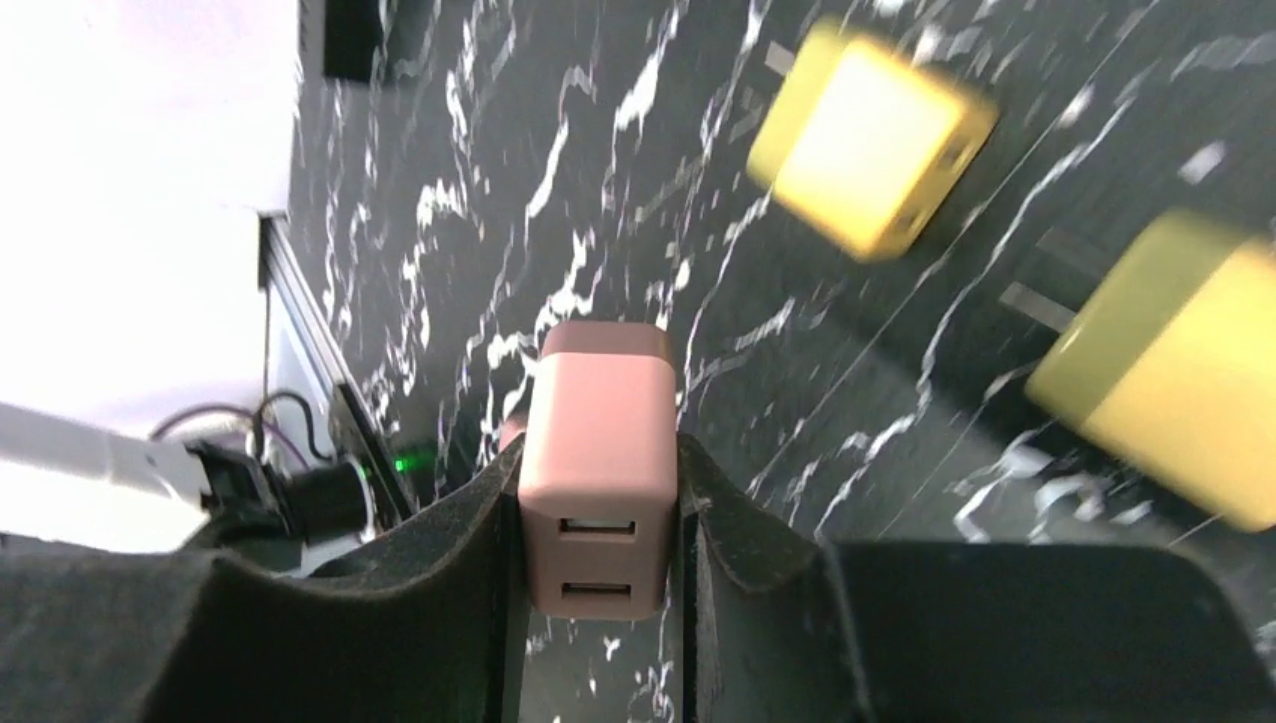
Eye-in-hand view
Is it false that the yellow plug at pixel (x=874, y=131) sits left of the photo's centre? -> Yes
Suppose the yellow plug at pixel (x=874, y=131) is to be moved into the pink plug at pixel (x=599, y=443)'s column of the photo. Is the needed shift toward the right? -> No
